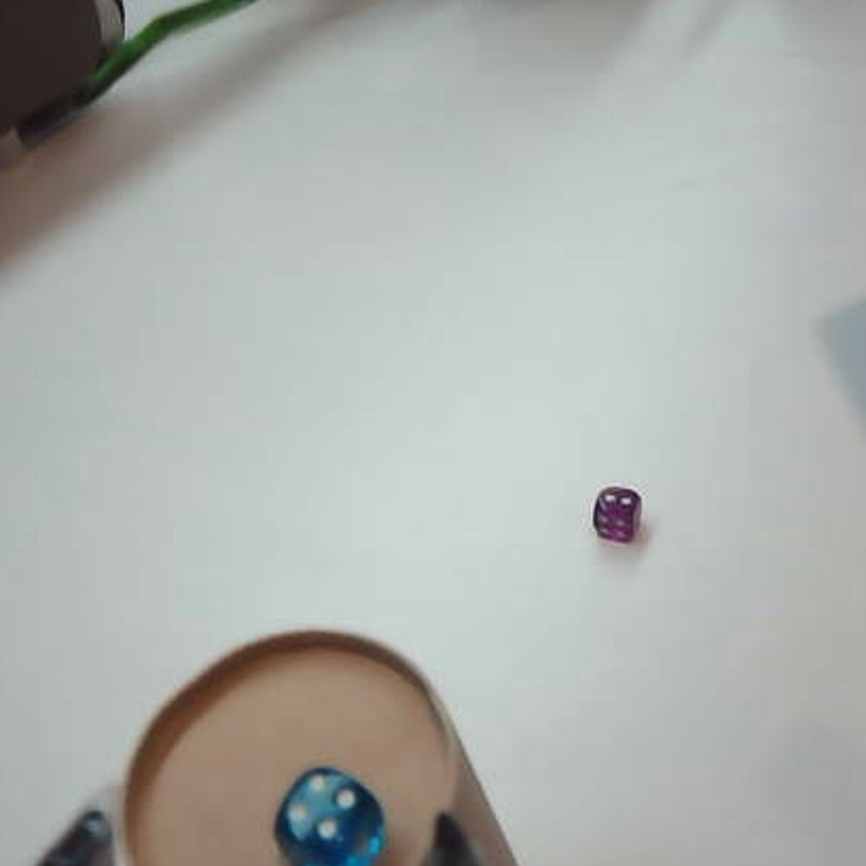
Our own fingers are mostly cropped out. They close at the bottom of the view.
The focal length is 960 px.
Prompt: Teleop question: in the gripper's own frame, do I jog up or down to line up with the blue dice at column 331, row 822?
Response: Down.

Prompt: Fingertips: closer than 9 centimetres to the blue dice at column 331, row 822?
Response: Yes.

